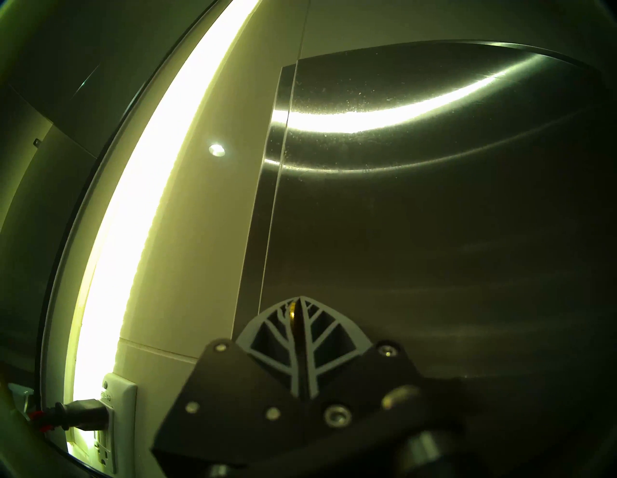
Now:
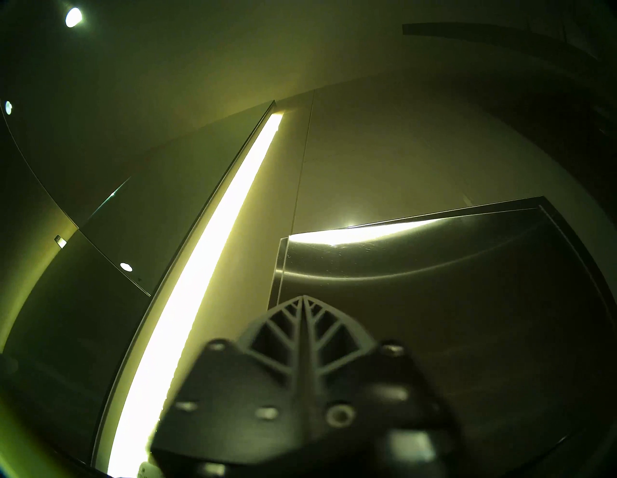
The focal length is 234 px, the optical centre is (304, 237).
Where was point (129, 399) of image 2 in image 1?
[83, 288]
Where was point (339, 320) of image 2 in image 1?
on the gripper
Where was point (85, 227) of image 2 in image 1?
[60, 122]
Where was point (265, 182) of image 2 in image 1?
[258, 19]
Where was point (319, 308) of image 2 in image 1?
on the gripper
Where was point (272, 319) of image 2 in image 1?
on the gripper
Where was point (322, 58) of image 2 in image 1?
out of view
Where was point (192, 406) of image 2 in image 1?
on the gripper
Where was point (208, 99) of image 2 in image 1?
out of view
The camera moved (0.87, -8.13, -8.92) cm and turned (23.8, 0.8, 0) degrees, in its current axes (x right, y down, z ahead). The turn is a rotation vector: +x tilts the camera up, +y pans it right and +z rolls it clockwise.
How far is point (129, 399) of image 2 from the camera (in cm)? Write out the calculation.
Same point in image 1: (83, 288)
Lens distortion: too large to triangulate
Depth by eye ≈ 23.1 cm
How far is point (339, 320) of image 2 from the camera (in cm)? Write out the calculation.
Same point in image 1: it moves with the camera, so can't triangulate
Depth by eye ≈ 9.2 cm
